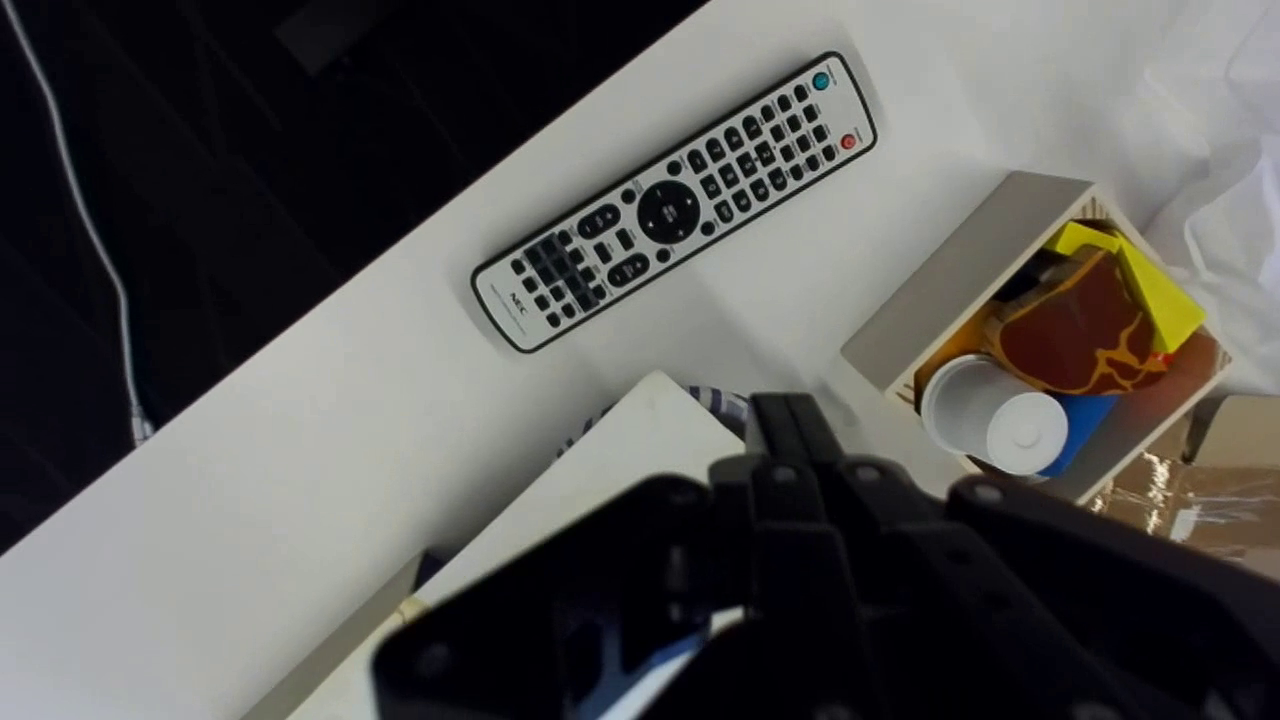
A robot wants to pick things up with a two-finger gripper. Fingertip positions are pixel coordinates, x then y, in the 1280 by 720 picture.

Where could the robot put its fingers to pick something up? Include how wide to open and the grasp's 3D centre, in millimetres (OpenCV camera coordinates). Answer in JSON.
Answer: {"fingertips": [[631, 140], [702, 267]], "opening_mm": 72, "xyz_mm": [12, -78, 363]}

